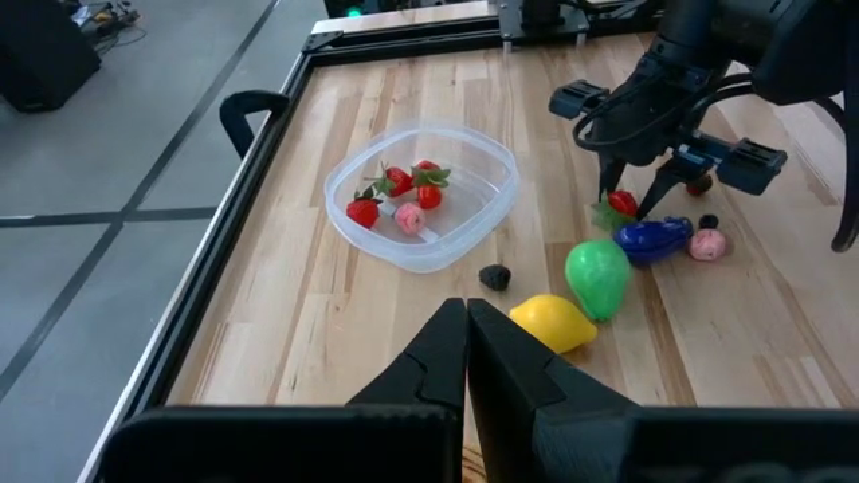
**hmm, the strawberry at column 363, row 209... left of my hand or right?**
Hmm, left.

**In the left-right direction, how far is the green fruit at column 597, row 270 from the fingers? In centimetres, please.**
That's 11 centimetres to the right.

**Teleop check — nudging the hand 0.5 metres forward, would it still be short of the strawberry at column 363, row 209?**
No.

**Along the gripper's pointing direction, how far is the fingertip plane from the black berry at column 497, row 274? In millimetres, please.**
About 253 millimetres along the axis.

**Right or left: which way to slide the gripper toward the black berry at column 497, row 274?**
From what I can see, right.

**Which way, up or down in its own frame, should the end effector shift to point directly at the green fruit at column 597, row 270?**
In the gripper's own frame, the vertical direction toward the green fruit at column 597, row 270 is down.

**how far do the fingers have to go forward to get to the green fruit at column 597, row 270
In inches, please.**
The green fruit at column 597, row 270 is 8 inches ahead.

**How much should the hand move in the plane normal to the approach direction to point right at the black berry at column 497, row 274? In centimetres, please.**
The gripper should go 5 centimetres to the right and 10 centimetres down.

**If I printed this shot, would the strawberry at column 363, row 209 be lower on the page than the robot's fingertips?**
No.

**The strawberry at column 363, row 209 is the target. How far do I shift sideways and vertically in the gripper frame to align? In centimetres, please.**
The in-plane displacement from the gripper axis to the strawberry at column 363, row 209 amounts to 8 centimetres to the left and 6 centimetres down.

